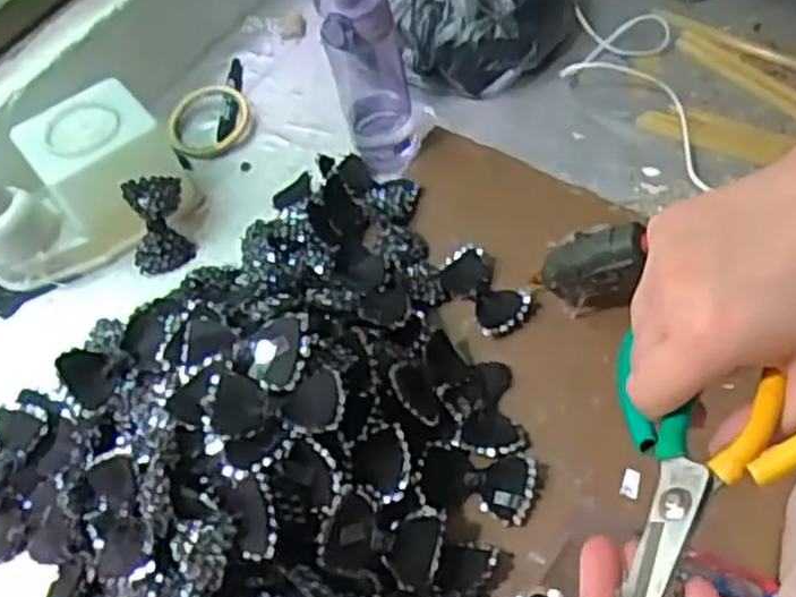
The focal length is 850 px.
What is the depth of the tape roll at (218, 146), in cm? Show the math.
Endpoints: (167, 121), (252, 121)
Physical span ≈ 9.5 cm
Apparent span = 252 - 167 = 85 px
Depth = focal length * physical span / apparent span = 850 * 9.5 / 85 = 95.0 cm
